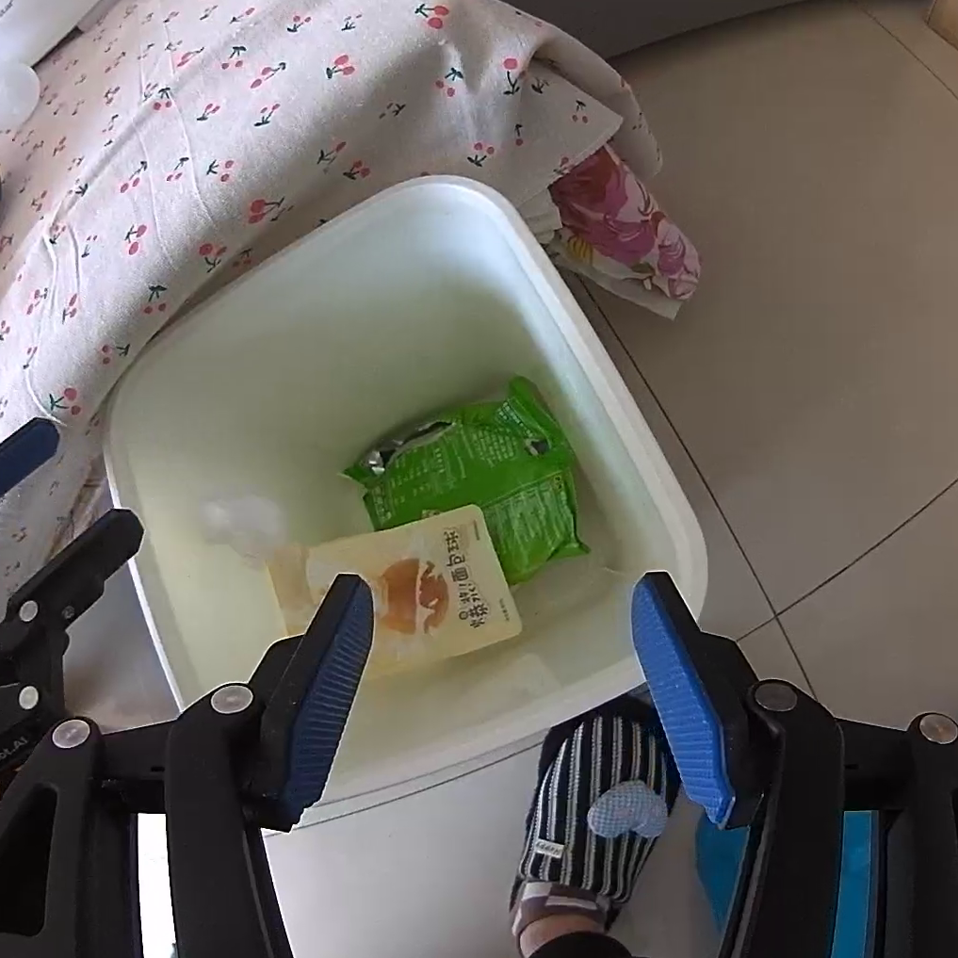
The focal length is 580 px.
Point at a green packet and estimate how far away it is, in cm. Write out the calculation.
Position in the image: (502, 458)
Opposite edges: (437, 416), (518, 583)
Apparent size = sqrt((518 - 437)**2 + (583 - 416)**2) = 186 px
Physical size ~ 13.8 cm
Distance from the camera = focal length * physical size / apparent size = 580 * 13.8 / 186 = 43.0 cm
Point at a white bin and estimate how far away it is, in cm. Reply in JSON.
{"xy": [408, 309], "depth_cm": 30.9}
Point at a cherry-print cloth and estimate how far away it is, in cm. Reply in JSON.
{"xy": [267, 75], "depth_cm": 19.8}
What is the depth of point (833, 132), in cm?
47.6
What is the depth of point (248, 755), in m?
0.06
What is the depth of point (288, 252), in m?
0.23
